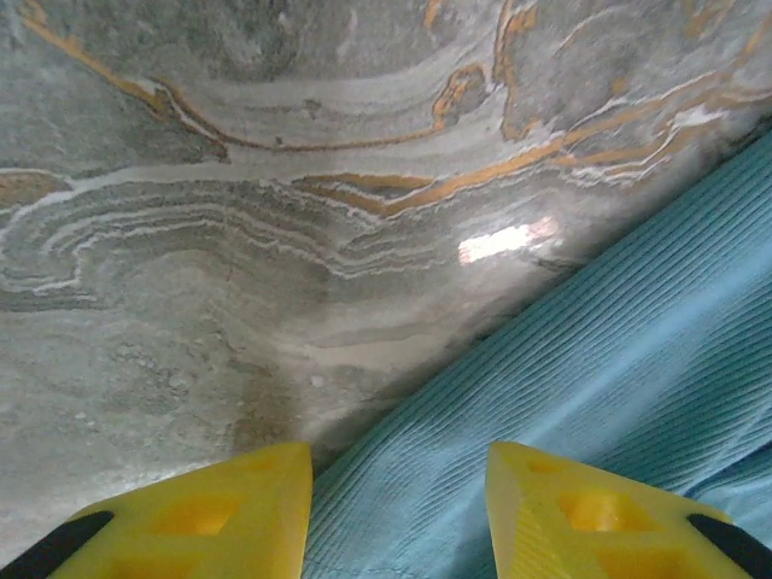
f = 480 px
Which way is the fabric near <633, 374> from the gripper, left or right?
right
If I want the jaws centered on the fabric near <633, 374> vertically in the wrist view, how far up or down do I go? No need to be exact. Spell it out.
eight millimetres up
